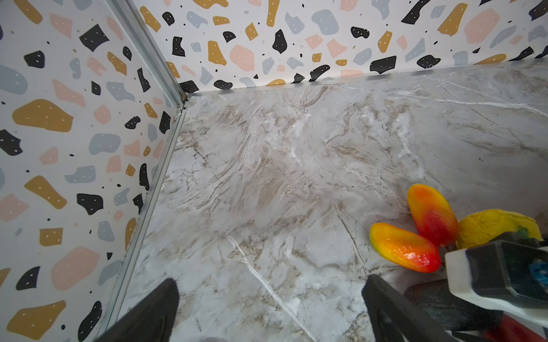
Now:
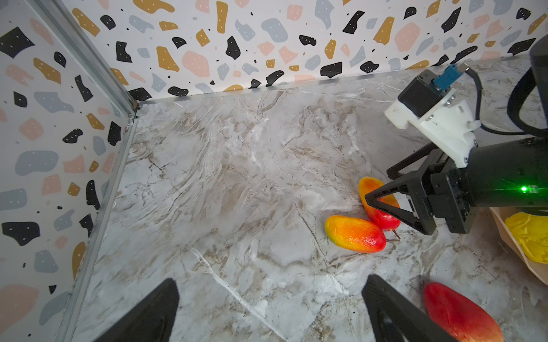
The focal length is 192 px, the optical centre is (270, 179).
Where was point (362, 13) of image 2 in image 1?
[427, 0]
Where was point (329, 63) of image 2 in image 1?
[381, 57]
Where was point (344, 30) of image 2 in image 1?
[403, 20]
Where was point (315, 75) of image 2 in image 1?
[364, 70]
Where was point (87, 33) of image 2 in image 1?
[150, 29]
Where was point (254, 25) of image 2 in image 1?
[304, 17]
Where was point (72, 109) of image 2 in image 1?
[133, 99]
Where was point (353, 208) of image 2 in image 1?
[400, 216]
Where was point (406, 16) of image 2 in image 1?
[483, 2]
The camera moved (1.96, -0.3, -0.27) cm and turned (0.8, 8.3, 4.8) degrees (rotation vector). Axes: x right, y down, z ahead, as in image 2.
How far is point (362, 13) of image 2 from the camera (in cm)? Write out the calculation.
Match in image 1: (427, 0)
Lens distortion: small, but non-square pixels can throw off triangulation
Estimated depth: about 40.4 cm
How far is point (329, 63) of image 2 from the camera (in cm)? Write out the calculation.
Match in image 1: (381, 57)
Lens distortion: small, but non-square pixels can throw off triangulation
Estimated depth: about 48.3 cm
